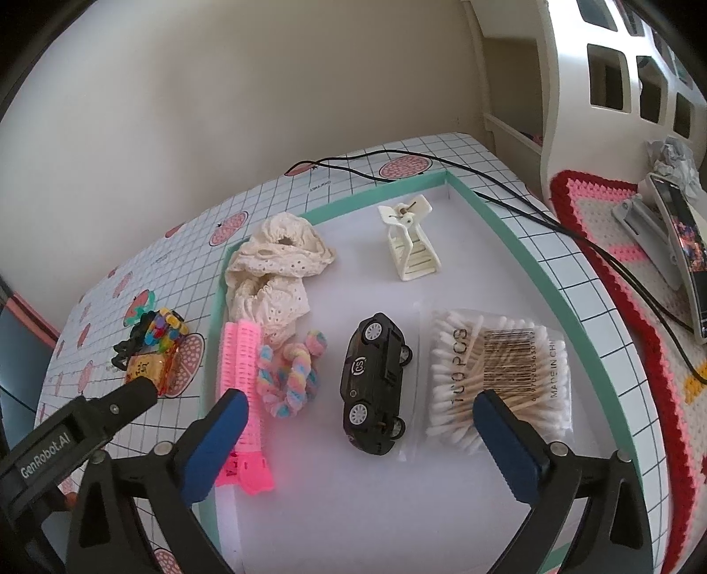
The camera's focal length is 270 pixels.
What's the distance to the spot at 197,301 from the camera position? About 10.4 in.
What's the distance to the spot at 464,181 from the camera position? About 10.0 in.
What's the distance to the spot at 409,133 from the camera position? About 16.3 in.
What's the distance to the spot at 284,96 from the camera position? About 13.6 in.
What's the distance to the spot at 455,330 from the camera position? About 5.3 in.
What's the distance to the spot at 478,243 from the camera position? About 7.6 in.
